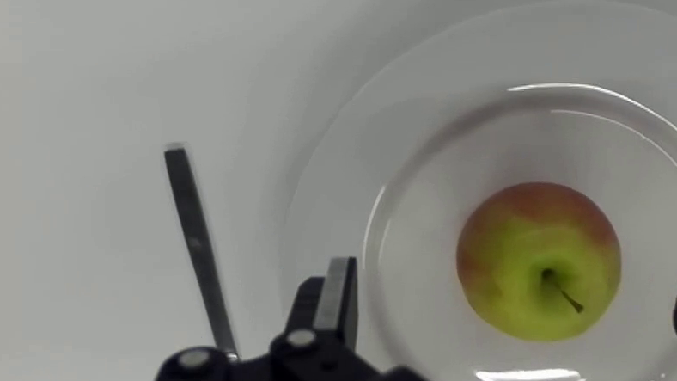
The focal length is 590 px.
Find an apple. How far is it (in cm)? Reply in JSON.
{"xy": [539, 247], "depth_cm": 22.5}
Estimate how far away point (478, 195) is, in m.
0.284
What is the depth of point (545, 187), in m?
0.243
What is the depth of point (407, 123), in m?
0.269
